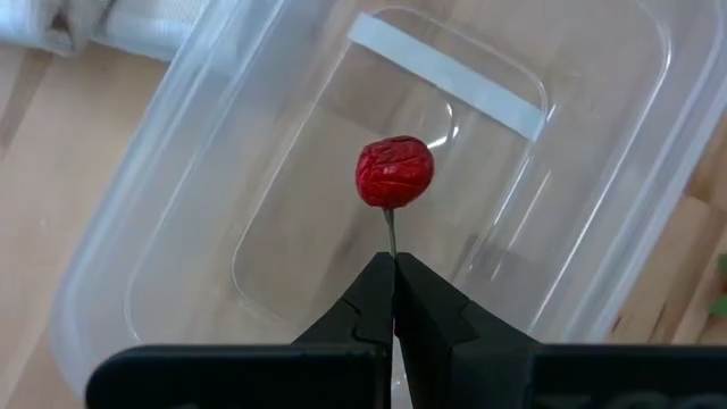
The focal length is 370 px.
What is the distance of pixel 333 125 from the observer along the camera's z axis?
0.474 feet

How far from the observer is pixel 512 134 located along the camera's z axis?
14.4cm

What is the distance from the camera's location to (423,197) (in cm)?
14.4

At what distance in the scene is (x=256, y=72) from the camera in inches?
5.70

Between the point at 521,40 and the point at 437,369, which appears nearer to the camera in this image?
the point at 437,369

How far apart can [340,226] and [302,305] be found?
3.4 centimetres

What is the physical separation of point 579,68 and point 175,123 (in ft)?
0.53

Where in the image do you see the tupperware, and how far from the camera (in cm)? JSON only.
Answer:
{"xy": [456, 216], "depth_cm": 14.3}

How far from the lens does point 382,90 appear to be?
0.14 m

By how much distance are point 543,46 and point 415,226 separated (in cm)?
8.8

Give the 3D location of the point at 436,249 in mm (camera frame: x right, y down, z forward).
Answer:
(27, 16, 143)

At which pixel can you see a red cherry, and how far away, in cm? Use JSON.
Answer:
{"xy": [395, 172], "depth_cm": 10.3}

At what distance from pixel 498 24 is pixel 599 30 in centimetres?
4.1

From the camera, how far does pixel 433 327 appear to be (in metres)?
0.07

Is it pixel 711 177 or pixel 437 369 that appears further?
pixel 711 177

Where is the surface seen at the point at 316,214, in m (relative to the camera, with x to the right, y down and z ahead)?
(-0.019, 0.003, 0.144)

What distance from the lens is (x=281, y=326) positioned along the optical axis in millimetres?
143

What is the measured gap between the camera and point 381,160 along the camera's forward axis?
103 mm
